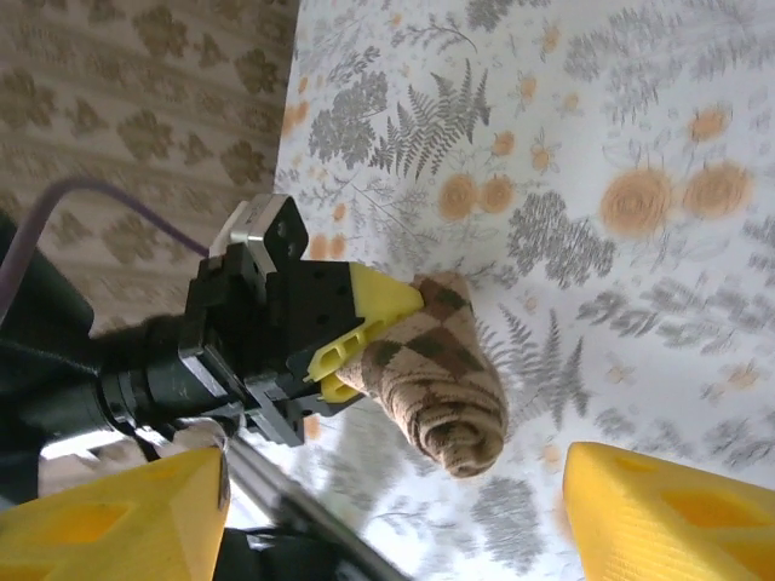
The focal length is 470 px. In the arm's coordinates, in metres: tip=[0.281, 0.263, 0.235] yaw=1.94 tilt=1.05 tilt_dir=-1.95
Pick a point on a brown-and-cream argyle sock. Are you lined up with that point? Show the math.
Brown-and-cream argyle sock: pixel (431, 378)
Where the gripper would land, going straight down: (754, 411)
Offset right in the image: about -0.056 m
Offset up in the image: about 0.018 m
Image right, in the arm's axes = (cos(yaw), sin(yaw)) = (cos(1.94), sin(1.94)) = (-0.361, 0.933)
Image up, in the arm's axes = (-sin(yaw), cos(yaw)) = (-0.933, -0.361)
Move = offset right * image right + offset up * image up = -0.056 * (-0.361, 0.933) + 0.018 * (-0.933, -0.361) = (0.003, -0.059) m
Target = tip + move = (0.281, 0.263) + (0.003, -0.059) = (0.284, 0.204) m
Distance to move = sqrt(0.003^2 + (-0.059)^2) = 0.059 m
Lined up (within 0.02 m)? 0.059 >= 0.02, so no
